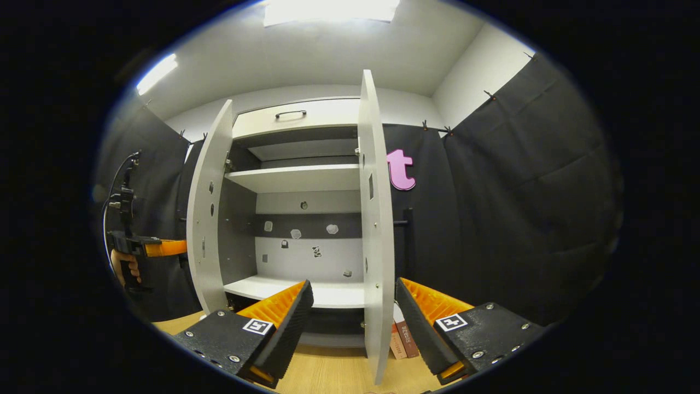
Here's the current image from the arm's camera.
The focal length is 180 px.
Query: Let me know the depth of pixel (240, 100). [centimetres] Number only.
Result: 160
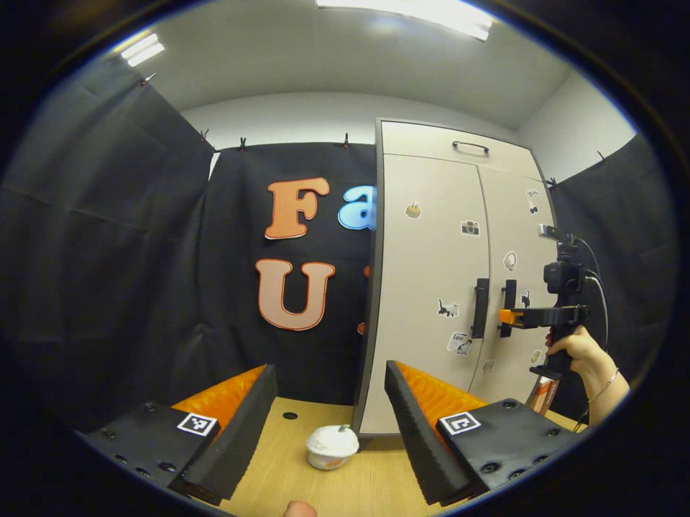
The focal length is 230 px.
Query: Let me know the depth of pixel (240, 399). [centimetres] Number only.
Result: 9
